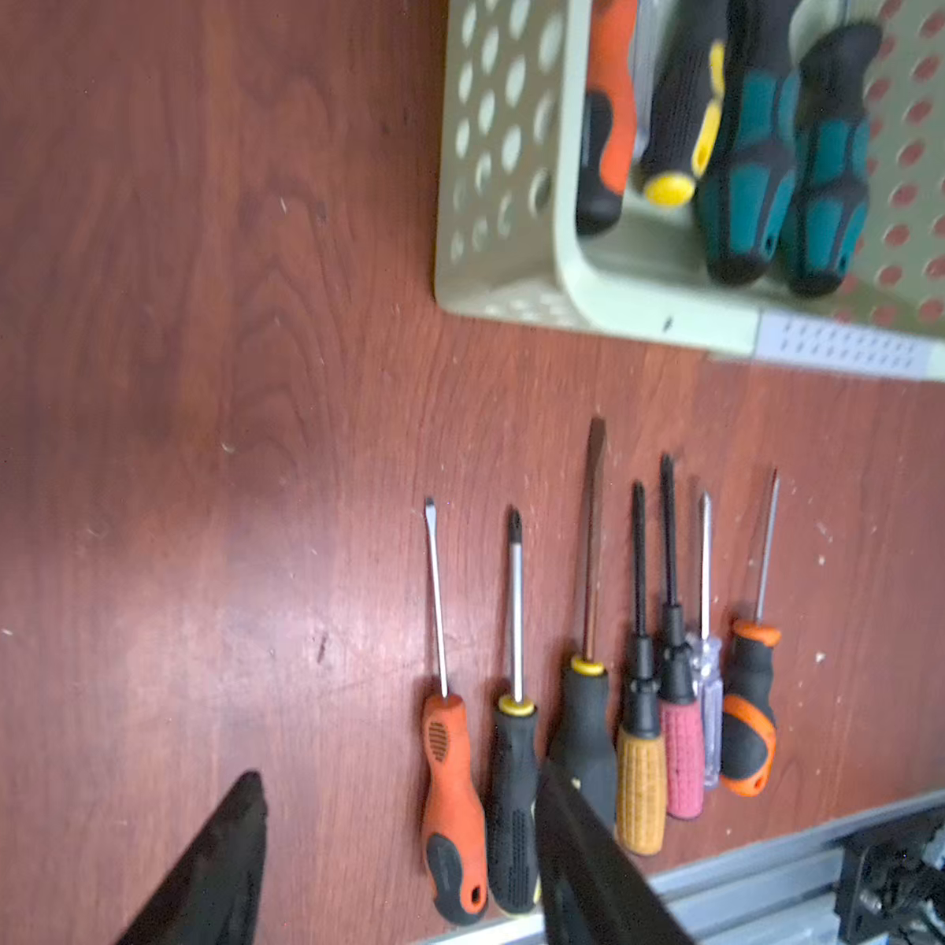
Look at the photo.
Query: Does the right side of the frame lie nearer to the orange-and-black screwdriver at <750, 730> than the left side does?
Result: yes
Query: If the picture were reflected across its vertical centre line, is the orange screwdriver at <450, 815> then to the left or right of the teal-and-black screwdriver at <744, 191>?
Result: right
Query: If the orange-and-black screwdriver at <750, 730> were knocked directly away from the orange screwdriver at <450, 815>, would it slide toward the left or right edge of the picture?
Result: right
